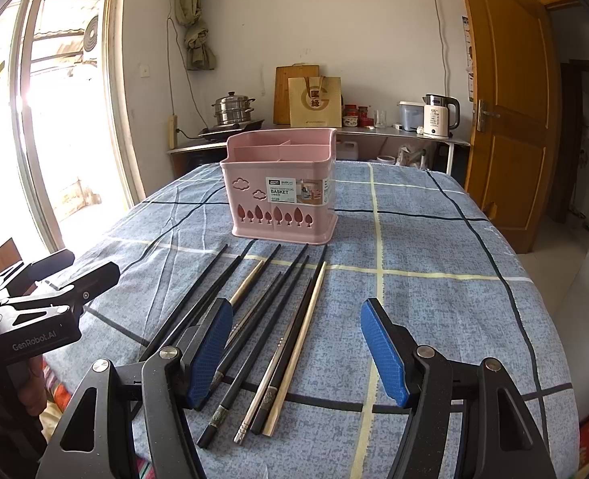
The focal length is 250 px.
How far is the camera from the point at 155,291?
25.9cm

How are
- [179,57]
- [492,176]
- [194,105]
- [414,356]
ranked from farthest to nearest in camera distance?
[194,105], [179,57], [492,176], [414,356]

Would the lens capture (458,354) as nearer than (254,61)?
Yes

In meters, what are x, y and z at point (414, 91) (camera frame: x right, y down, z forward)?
(0.798, -0.988, 1.294)

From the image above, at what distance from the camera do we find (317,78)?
120.8 cm

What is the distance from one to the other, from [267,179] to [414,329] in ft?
0.76

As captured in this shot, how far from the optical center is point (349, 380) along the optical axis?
160 millimetres

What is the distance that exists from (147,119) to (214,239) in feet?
4.54

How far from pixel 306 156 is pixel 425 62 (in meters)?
1.61

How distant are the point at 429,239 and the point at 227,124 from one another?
1.42 m

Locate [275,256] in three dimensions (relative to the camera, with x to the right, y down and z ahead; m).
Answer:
(-0.024, 0.021, 0.306)

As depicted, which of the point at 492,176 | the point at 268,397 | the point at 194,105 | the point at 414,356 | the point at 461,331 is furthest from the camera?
the point at 194,105

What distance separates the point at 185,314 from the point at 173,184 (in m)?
0.51

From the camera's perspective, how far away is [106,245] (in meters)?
0.36

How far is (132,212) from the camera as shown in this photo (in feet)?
1.57

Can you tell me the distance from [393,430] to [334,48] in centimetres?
184.4

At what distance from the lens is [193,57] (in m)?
1.37

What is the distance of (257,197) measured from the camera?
1.046ft

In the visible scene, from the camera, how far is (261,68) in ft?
4.82

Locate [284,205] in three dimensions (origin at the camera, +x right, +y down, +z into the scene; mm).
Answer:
(-13, -43, 313)

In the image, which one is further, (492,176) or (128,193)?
(128,193)

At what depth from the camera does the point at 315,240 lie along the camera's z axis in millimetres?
322
